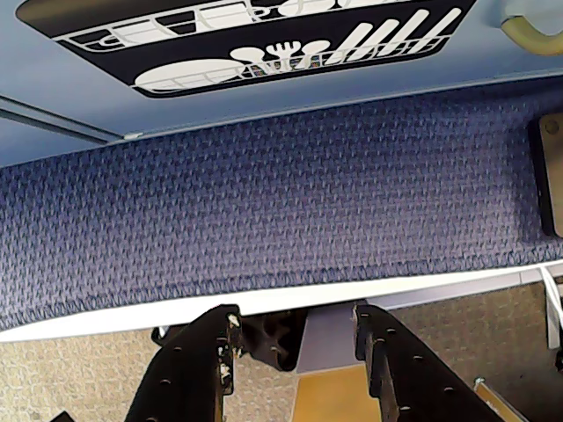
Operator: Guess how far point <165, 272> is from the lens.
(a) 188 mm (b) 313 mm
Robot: b
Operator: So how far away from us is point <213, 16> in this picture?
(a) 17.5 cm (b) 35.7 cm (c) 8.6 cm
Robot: a
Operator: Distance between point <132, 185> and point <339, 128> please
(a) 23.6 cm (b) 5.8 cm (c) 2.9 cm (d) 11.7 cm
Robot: d
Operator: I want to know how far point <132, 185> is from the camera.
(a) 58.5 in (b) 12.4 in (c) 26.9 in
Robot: b
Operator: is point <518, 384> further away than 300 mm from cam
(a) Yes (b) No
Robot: a
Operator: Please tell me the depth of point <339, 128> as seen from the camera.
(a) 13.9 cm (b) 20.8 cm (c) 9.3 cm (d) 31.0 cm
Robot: d
